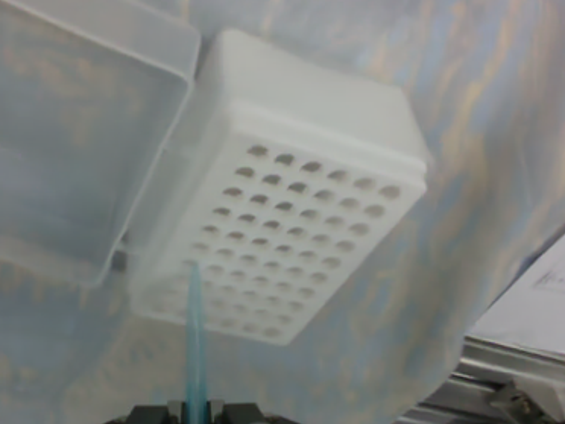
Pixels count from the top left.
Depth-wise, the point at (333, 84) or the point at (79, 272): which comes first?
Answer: The point at (333, 84) is closest.
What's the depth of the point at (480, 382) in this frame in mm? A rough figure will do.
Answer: Its depth is about 463 mm.
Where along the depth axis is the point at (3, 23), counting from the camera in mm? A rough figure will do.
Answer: The point at (3, 23) sits about 242 mm away.
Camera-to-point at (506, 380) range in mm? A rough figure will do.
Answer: Around 466 mm.
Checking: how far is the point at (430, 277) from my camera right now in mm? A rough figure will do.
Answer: Roughly 374 mm from the viewpoint.
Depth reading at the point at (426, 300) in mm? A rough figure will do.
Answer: It's about 386 mm away.
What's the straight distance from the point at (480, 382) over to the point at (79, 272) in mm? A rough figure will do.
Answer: 273 mm or so.
